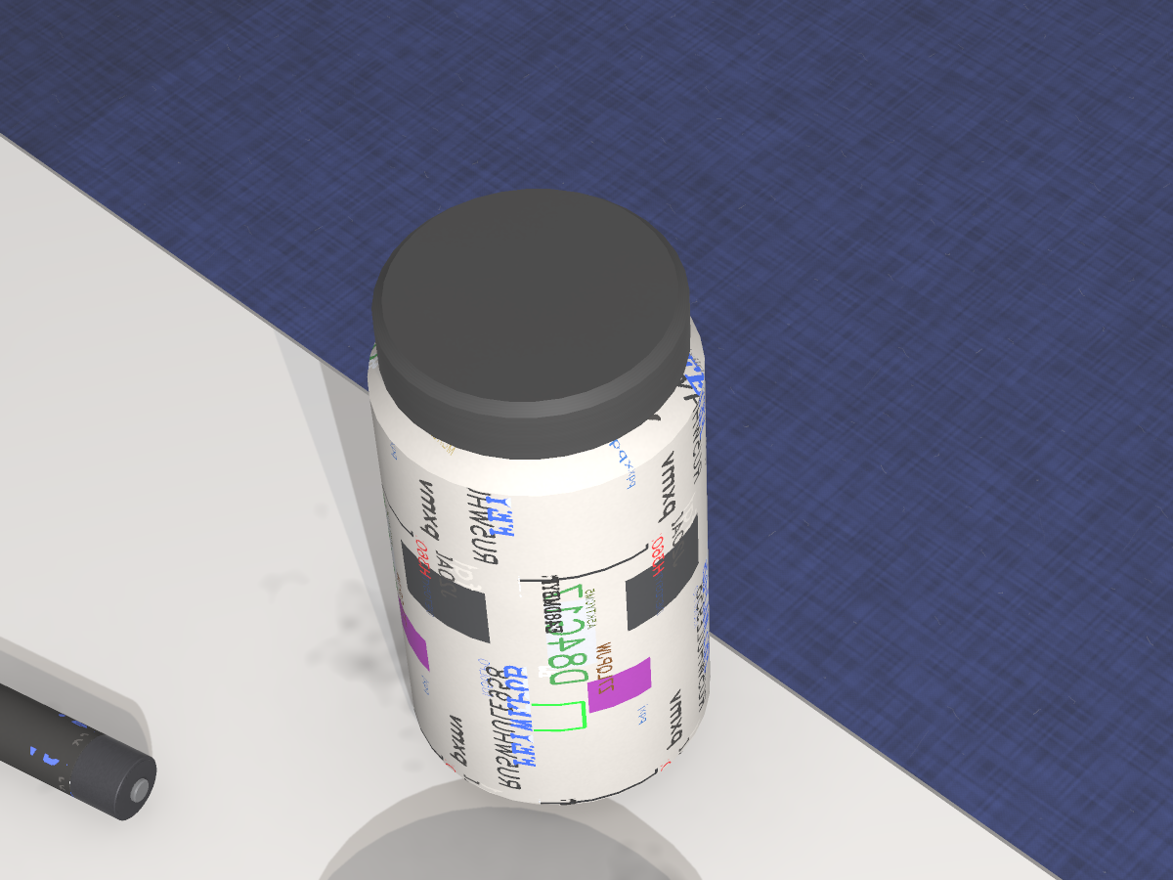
As far as I can tell, the battery @ (73, 756) is 60 cm from the camera.
From where the picture was taken, pixel (1122, 233) is about 195 cm away.
The jar @ (545, 492) appears at a camera distance of 53 cm.
The Euclidean distance from the battery @ (73, 756) to the jar @ (545, 492) measures 13 cm.
A string stretched from pixel (369, 63) to pixel (951, 431) would measure 52 cm.
The Euclidean distance from pixel (886, 668) to pixel (570, 354) measures 122 cm.
